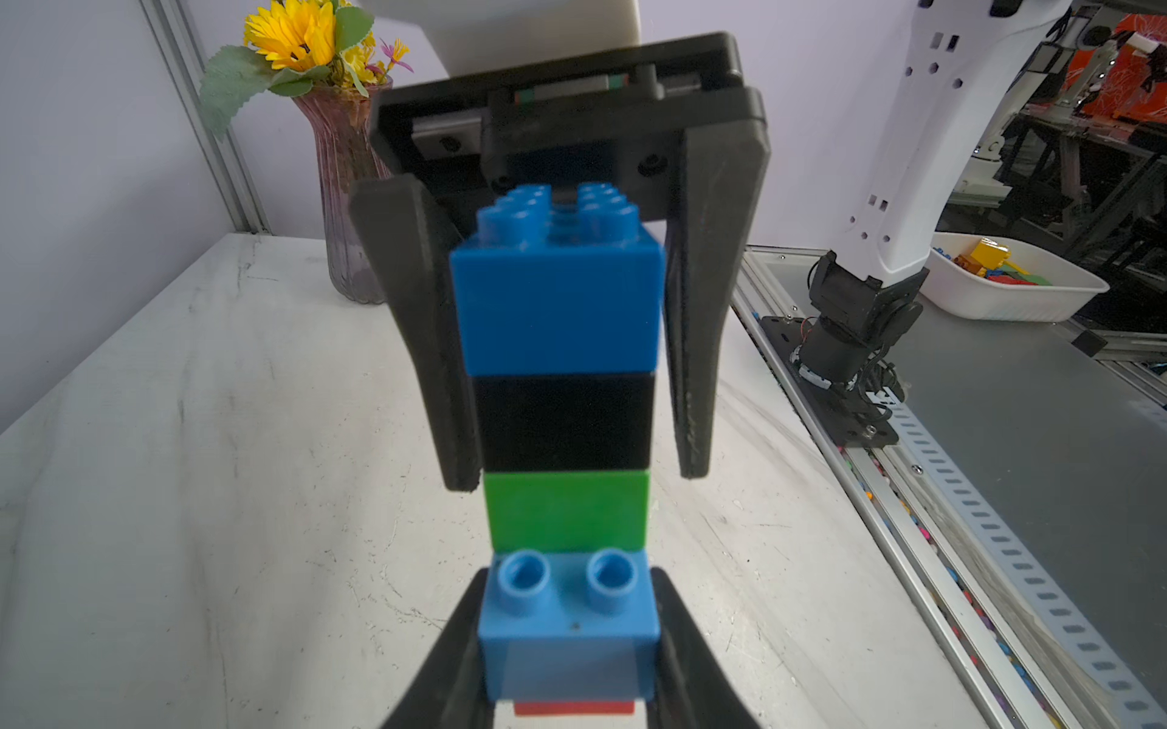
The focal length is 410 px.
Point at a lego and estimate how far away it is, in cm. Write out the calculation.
Location: (569, 624)
Endpoints: (478, 626), (659, 625)
Apparent size = √((659 − 478)² + (626 − 625)²) = 181 px
Real size ≈ 3.2 cm
Depth = focal length × real size / apparent size = 410 × 3.2 / 181 = 7.2 cm
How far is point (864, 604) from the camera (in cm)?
31.1
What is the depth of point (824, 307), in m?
0.433
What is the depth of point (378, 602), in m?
0.274
